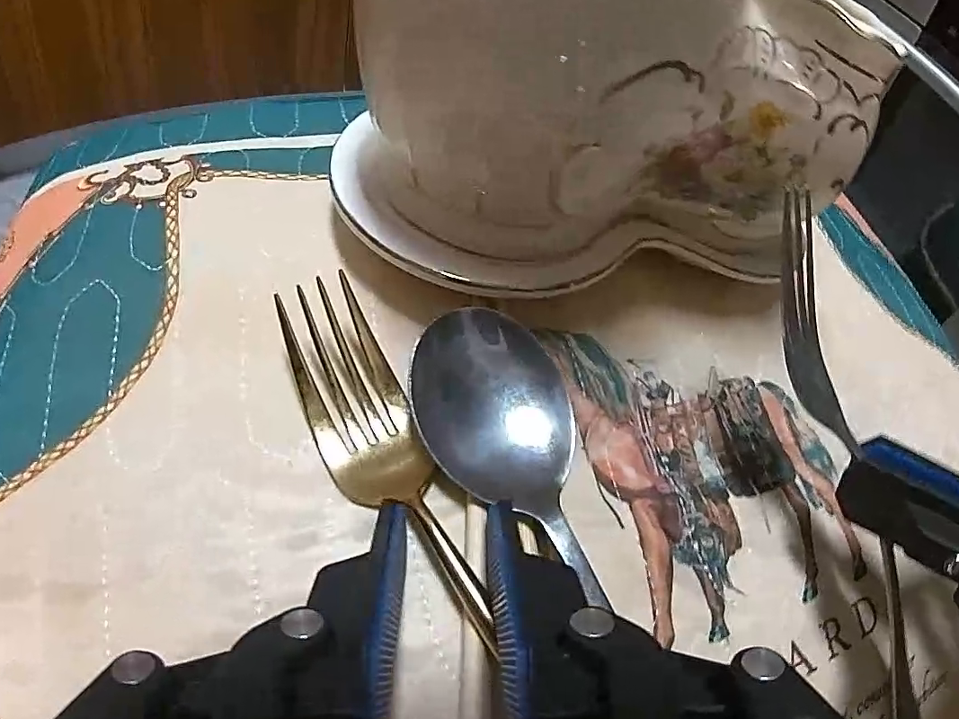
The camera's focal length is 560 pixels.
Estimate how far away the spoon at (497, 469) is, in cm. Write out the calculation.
True size ≈ 3.0 cm
Endpoints: (457, 483), (573, 445)
Size in the image = √((573 - 457)² + (483 - 445)²) = 122 px
Depth = focal length × true size / size in the image = 560 × 3.0 / 122 = 13.8 cm
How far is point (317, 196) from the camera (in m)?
0.181
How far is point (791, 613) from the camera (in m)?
0.128
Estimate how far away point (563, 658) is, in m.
0.074
